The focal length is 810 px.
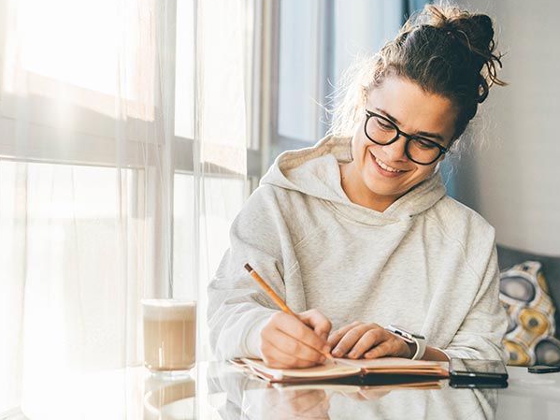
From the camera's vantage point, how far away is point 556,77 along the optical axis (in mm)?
3676

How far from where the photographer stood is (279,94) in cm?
312

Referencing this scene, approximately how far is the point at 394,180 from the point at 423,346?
0.41 m

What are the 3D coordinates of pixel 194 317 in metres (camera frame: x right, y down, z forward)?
(-0.11, 0.14, 1.10)

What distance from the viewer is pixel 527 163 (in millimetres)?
3689

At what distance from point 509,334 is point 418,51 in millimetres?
1757

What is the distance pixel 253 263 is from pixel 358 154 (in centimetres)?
33

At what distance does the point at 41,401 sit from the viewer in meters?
1.01

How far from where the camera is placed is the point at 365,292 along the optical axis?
1.56 meters

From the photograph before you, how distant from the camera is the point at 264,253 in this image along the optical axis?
1446 mm

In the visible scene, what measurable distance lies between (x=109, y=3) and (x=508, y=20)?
105 inches

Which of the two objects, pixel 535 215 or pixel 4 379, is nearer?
pixel 4 379

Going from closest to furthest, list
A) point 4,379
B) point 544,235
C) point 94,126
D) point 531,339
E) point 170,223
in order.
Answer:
point 4,379
point 94,126
point 170,223
point 531,339
point 544,235

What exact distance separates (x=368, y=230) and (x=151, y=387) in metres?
0.73

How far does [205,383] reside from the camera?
103 cm

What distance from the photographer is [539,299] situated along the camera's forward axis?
3.09 metres

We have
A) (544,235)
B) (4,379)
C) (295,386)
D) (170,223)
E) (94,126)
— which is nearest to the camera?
(295,386)

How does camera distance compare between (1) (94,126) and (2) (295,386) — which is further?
(1) (94,126)

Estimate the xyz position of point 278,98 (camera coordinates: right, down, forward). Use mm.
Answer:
(-7, -426, 3118)

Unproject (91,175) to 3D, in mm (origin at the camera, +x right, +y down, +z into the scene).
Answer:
(-342, -63, 1477)

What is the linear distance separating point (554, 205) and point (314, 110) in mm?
1194

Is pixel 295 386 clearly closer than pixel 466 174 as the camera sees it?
Yes

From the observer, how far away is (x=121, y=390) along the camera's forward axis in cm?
102
